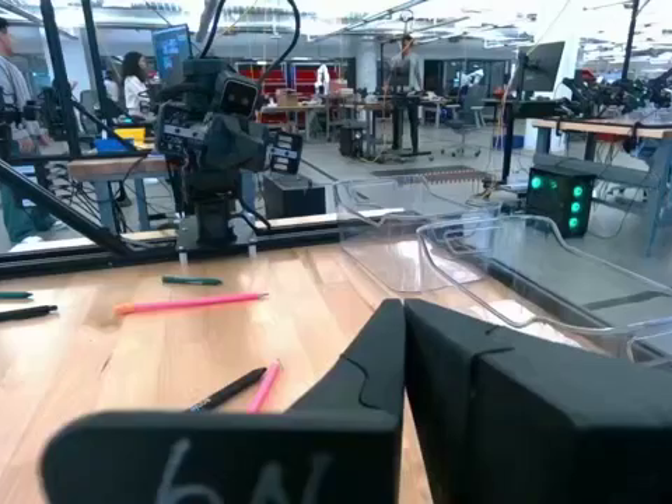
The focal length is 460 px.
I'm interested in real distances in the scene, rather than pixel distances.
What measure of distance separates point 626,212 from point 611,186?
44.2 centimetres

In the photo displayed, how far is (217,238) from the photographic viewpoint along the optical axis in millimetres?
754

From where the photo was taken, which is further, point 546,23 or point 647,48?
point 546,23

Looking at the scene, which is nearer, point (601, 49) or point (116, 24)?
point (601, 49)

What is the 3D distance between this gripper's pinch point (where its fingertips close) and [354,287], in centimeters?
51.0

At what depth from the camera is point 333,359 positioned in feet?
1.486

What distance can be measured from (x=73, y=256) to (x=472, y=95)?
5.304m

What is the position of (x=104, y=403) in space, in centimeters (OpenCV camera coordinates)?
(-20.1, 13.2, 40.0)

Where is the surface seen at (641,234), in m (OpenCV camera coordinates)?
(2.925, -0.167, 4.104)

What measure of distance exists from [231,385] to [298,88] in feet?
18.191

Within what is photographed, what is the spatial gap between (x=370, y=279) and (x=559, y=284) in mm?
266

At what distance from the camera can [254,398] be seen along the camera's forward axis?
39.9 cm

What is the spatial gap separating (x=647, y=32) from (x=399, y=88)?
2.505m

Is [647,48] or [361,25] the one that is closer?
[647,48]

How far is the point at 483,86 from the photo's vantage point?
526.0 centimetres

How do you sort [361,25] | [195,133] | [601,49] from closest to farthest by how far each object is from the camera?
[195,133] < [601,49] < [361,25]

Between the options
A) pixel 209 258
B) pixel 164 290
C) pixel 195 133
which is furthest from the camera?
pixel 209 258

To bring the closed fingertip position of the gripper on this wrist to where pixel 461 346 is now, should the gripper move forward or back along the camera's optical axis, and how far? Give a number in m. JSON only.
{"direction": "back", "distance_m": 0.039}

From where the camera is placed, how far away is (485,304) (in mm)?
543

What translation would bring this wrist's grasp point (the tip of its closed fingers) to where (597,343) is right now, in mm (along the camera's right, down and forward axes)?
(258, 79, 346)

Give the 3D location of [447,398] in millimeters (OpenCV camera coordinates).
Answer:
(17, 23, 69)

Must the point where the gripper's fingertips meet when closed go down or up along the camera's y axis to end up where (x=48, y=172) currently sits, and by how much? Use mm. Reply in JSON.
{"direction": "up", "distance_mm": 321}

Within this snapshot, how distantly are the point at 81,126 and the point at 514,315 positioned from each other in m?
2.267

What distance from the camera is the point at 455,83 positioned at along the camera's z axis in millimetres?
5360

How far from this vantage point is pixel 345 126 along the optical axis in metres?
5.542

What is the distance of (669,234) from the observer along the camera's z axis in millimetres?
4066

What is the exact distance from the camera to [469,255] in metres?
0.675
